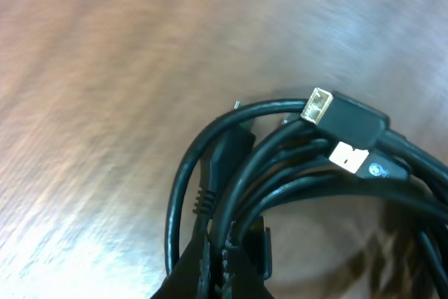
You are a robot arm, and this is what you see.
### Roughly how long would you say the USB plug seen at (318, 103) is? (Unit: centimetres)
about 2.8 cm

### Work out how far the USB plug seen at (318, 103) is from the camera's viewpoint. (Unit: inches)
about 4.0 in

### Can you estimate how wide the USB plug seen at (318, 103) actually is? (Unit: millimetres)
about 15 mm

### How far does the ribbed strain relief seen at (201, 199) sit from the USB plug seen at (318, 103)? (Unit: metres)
about 0.058 m

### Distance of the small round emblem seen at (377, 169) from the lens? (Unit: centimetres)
about 10.1 cm

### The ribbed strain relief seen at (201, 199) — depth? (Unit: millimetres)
about 106 mm

